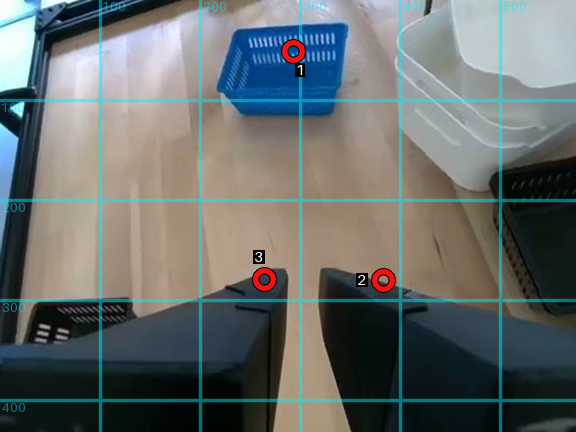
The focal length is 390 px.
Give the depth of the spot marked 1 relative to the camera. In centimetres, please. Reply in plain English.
Roughly 53.6 centimeters.
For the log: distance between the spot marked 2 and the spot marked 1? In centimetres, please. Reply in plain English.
I get 33.6 centimeters.
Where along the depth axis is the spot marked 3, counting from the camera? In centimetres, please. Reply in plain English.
The camera is 9.5 centimeters from the spot marked 3.
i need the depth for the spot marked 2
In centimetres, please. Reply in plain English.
39.5 centimeters.
